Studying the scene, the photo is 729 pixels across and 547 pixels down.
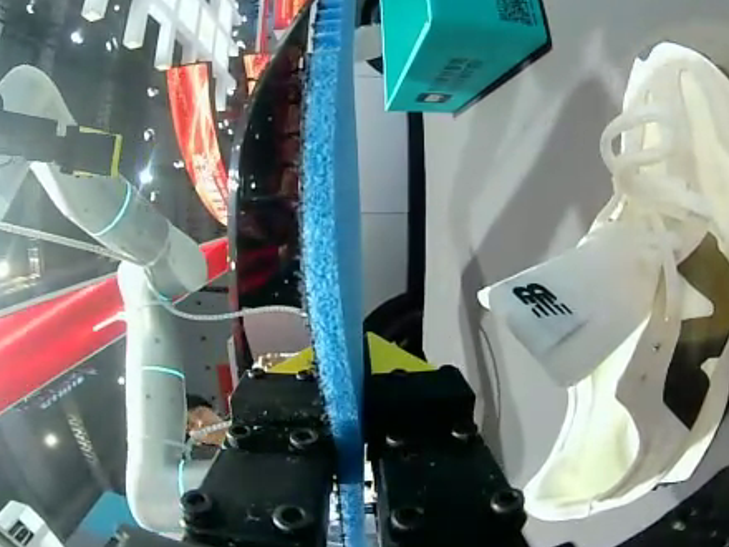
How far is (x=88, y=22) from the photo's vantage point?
3046mm

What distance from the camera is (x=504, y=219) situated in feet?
1.548

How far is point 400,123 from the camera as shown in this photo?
8.052 ft

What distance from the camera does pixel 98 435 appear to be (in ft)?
13.674

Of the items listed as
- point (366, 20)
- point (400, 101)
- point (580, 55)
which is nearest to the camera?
point (580, 55)

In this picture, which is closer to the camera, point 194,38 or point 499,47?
point 499,47

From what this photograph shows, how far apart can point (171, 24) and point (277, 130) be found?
5.083 m

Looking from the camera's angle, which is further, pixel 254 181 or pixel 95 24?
pixel 95 24

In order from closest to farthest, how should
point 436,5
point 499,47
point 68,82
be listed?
point 436,5
point 499,47
point 68,82

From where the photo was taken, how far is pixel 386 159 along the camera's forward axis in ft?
8.222

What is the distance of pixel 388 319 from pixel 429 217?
1.890 m

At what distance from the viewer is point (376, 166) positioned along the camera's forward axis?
8.231ft

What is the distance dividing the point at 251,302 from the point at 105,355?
12.617 feet

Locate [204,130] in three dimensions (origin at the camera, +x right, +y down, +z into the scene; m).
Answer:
(-2.731, -2.347, 5.159)

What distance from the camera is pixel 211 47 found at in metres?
5.007

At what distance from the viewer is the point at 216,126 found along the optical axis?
5230 mm

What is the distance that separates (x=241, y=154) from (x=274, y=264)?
2.919 feet

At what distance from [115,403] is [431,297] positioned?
6.179m

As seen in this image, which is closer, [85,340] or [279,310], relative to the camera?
[279,310]

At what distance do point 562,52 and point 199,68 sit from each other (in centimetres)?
639.5

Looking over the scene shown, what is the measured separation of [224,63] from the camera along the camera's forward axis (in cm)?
512.9

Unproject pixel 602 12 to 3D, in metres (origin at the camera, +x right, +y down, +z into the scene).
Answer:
(0.214, -0.210, 0.187)

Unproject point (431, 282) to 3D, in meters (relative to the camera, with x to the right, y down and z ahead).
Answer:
(0.175, 0.026, 0.914)
